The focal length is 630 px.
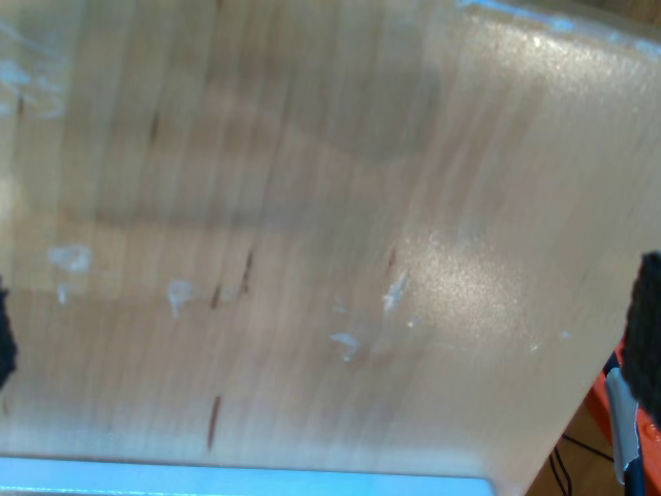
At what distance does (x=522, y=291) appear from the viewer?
0.13m

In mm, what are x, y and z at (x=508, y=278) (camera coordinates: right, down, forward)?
(36, 7, 132)

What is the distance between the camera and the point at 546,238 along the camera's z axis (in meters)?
0.13

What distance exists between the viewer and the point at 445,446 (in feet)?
0.52

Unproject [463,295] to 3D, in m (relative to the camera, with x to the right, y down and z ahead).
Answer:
(0.026, 0.010, 0.132)

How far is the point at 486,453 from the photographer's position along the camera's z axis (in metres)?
0.16

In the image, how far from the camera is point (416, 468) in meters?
0.16

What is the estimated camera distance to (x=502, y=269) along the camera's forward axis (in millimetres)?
130

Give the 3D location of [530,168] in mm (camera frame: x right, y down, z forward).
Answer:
(36, -14, 119)

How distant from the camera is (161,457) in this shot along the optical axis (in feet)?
0.47

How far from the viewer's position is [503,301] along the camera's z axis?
135 mm

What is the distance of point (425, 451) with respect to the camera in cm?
15.7
